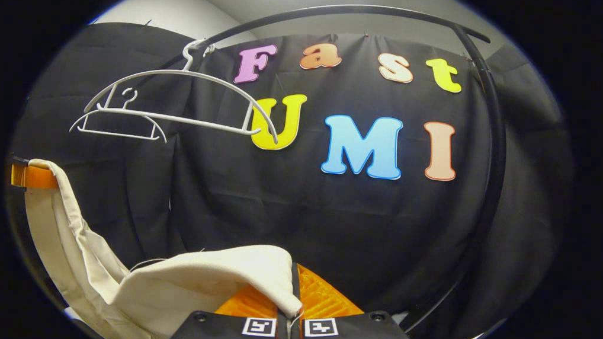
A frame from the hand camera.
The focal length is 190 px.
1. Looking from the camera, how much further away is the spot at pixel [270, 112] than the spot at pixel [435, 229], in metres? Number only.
0.237
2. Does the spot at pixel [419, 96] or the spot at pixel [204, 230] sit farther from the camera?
spot at pixel [204, 230]
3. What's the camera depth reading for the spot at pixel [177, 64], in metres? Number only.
0.854
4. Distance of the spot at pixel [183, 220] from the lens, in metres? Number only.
0.961
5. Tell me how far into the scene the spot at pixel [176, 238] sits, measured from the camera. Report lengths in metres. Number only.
0.961
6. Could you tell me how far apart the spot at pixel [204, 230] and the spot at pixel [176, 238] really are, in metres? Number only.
0.276
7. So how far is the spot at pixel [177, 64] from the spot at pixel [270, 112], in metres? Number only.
0.807
